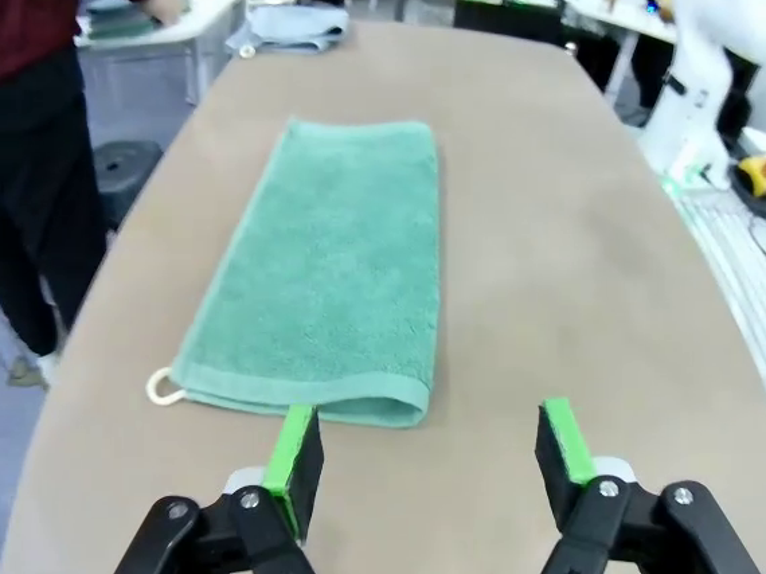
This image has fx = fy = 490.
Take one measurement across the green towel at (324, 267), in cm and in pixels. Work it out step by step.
True size ≈ 18.0 cm
Edge pixels: (223, 258), (437, 277)
Apparent size = sqrt((437 - 223)^2 + (277 - 258)^2) = 215 px
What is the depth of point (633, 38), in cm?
170.4
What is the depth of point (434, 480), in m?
0.288
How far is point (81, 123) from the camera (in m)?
0.568
